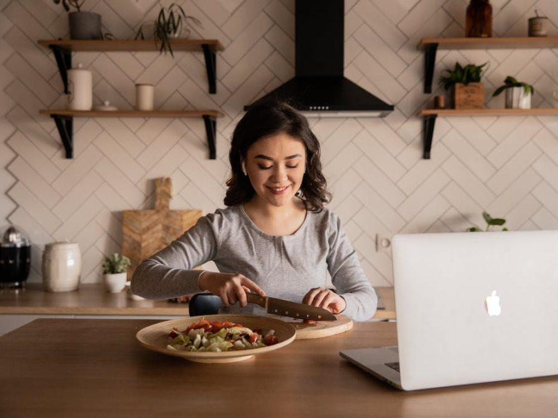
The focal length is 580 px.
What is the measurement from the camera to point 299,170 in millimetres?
1734

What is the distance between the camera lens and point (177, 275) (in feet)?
5.16

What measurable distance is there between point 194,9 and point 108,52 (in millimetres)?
491

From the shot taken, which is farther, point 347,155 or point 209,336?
point 347,155

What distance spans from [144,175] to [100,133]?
12.2 inches

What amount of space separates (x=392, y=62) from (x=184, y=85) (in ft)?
3.44

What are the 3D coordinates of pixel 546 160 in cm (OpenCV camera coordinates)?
(133, -24, 288)

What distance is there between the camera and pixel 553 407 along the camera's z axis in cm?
90

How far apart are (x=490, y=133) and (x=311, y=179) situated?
53.9 inches

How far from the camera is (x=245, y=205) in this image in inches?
76.6

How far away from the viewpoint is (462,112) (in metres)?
2.74

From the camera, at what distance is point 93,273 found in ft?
9.92

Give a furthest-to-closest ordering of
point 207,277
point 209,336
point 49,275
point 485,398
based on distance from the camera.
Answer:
point 49,275 > point 207,277 > point 209,336 > point 485,398

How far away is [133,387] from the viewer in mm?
989

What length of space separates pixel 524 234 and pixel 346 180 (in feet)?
6.29

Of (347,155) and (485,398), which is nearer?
(485,398)

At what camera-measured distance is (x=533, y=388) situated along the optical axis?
994 mm

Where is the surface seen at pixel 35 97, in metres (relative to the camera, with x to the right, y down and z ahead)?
(-1.24, -0.57, 3.00)

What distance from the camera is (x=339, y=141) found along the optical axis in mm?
2932

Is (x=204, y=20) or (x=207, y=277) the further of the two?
(x=204, y=20)

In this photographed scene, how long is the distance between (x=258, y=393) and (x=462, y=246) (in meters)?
0.42

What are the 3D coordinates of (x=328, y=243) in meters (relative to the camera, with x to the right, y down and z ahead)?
(0.16, 0.11, 1.90)

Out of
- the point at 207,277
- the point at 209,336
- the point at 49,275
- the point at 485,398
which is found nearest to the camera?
the point at 485,398
